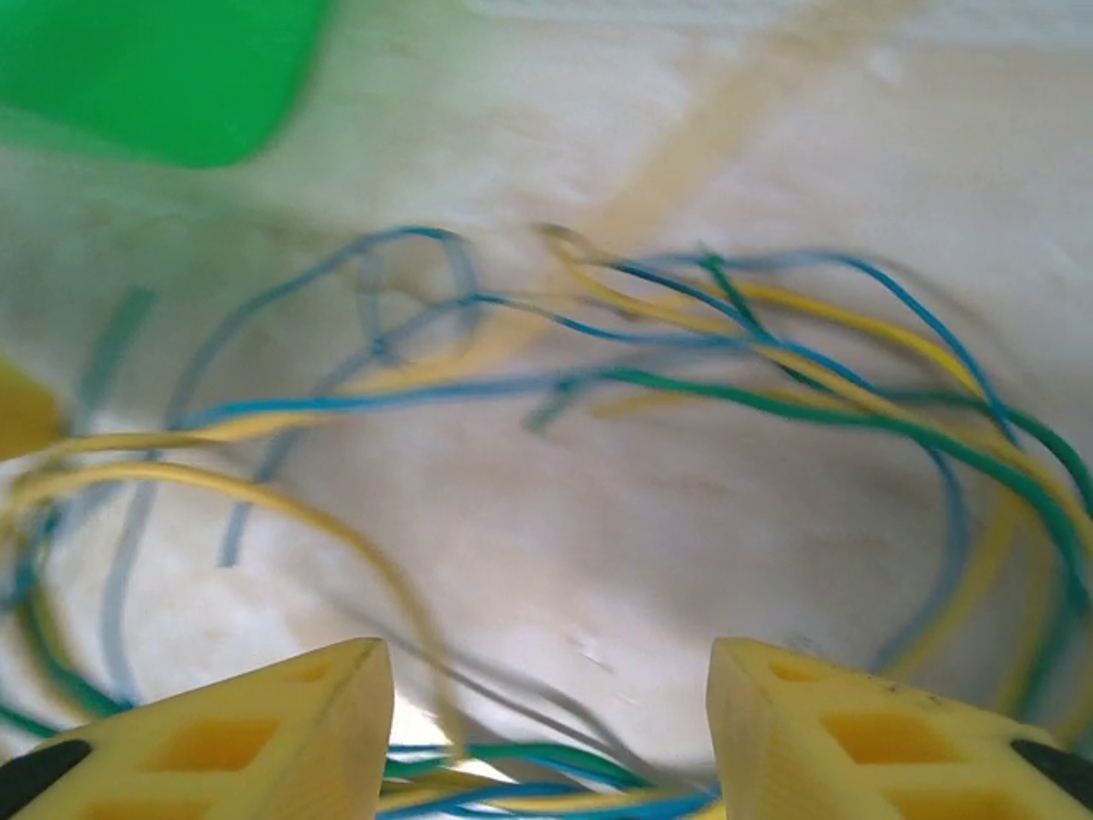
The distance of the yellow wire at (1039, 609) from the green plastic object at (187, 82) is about 255 millimetres.
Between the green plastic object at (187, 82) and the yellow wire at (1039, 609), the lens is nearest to the yellow wire.
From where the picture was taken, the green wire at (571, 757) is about 164 millimetres away.
